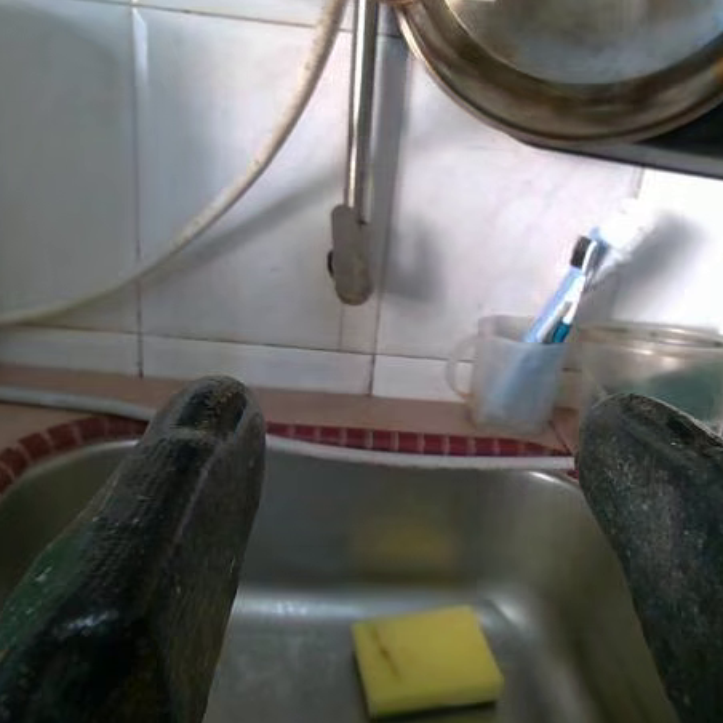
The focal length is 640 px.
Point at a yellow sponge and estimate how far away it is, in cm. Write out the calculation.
Position in the image: (426, 661)
Opposite edges: (357, 672), (494, 652)
Size in pixels = √((494 − 357)² + (672 − 652)²) = 138 px
True size ≈ 10.0 cm
Distance from the camera = focal length × true size ÷ size in pixels = 640 × 10.0 ÷ 138 = 46.4 cm
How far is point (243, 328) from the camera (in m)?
0.520
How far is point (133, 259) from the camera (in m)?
0.493
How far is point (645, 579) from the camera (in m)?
0.083
